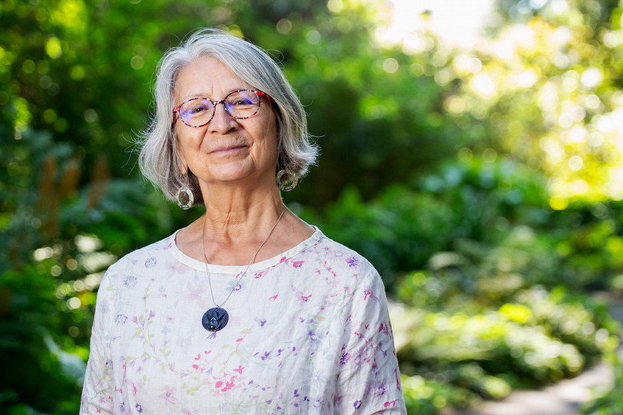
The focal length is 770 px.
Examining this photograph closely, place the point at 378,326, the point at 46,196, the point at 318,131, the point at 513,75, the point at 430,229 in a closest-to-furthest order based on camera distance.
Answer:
the point at 378,326, the point at 46,196, the point at 430,229, the point at 318,131, the point at 513,75

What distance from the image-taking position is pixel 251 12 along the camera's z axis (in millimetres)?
18768

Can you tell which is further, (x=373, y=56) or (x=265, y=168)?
(x=373, y=56)

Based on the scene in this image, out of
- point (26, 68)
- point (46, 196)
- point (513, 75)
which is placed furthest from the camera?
point (513, 75)

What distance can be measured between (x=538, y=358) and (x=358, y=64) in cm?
1061

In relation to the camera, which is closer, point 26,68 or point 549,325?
point 26,68

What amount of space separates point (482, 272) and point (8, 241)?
24.5 ft

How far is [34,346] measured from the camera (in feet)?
14.1

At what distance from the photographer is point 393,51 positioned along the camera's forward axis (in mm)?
18883

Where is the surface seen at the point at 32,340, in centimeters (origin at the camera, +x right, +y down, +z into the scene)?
(-154, 74, 430)

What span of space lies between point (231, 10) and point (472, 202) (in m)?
8.78

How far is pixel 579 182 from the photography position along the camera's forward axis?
19562mm

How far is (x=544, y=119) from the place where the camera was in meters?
23.4

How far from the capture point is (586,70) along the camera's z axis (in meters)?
17.7

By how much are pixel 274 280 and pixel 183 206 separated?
47cm

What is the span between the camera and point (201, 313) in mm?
1811

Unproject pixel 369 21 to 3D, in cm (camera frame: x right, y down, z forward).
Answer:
(157, -501, 2055)

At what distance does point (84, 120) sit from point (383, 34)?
1484 cm

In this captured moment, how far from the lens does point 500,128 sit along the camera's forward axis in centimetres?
2352

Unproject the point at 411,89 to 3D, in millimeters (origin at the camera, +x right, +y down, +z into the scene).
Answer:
(2308, -2720, 17520)

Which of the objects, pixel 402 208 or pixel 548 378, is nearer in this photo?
pixel 548 378

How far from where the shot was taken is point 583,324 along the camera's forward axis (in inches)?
365

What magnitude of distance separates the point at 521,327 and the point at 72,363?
627cm
